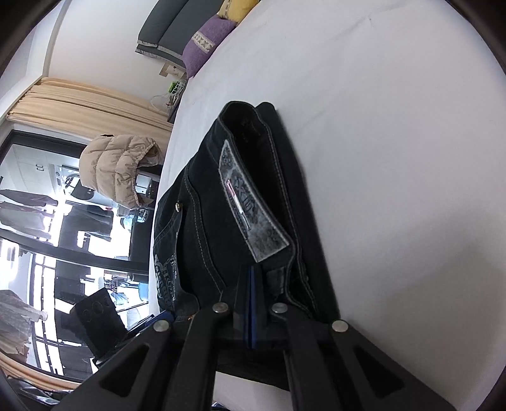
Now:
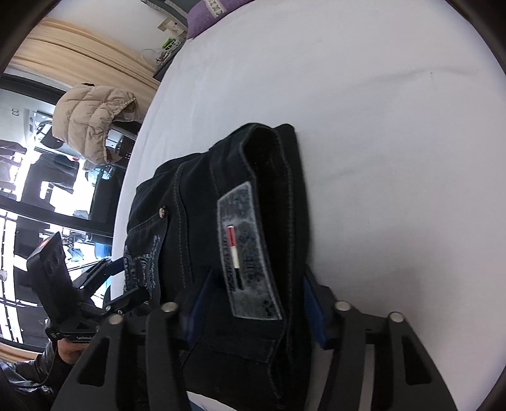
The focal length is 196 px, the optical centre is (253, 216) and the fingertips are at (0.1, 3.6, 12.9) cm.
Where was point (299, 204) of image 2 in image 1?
[282, 148]
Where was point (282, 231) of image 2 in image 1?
[271, 171]
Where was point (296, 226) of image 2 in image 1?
[282, 164]
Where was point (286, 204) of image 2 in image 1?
[270, 151]
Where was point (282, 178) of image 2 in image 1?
[263, 135]
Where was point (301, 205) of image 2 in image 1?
[284, 148]
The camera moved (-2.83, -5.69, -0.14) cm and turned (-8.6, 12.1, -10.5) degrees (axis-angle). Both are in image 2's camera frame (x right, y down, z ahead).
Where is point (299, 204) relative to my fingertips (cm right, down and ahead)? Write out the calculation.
Same point in image 1: (282, 148)
Lens distortion: small
Without the rotation = (282, 148) rotated by (8.6, -12.1, 10.5) degrees = (256, 118)
Shift in y = 118 - 204 = -86 px
Pixels from centre = 118 - 216 = -98 px
Depth = (focal length * move down - pixels from centre * move ahead) / shift = (196 * (-5.69) - (-98) * (-0.14)) / (-86) = (-1115.24 - 13.72) / (-86) = -1128.96 / (-86) = 13.1 cm
Right of the camera = (x - centre x) * depth / focal length = (299 - 253) * 13.1 / 196 = 3.1 cm
Down from the camera = (y - centre y) * depth / focal length = (204 - 216) * 13.1 / 196 = -0.8 cm
From the fingertips = (right, down, depth) - fingertips = (3.1, -0.8, 13.1) - (0.1, 3.6, 12.9) = (3.0, -4.4, 0.2) cm
Between the fingers? no
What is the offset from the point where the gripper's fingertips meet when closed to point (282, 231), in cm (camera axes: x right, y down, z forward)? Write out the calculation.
Same point in image 1: (271, 171)
Lens distortion: small
Without the rotation = (271, 171) rotated by (8.6, -12.1, 10.5) degrees = (241, 139)
Shift in y = 139 - 231 = -92 px
Pixels from centre = 139 - 216 = -77 px
Depth = (focal length * move down - pixels from centre * move ahead) / shift = (196 * (-5.69) - (-77) * (-0.14)) / (-92) = (-1115.24 - 10.78) / (-92) = -1126.02 / (-92) = 12.2 cm
Right of the camera = (x - centre x) * depth / focal length = (282 - 253) * 12.2 / 196 = 1.8 cm
Down from the camera = (y - centre y) * depth / focal length = (231 - 216) * 12.2 / 196 = 0.9 cm
From the fingertips = (right, down, depth) - fingertips = (1.8, 0.9, 12.2) - (0.1, 3.6, 12.9) = (1.7, -2.7, -0.7) cm
Between the fingers? no
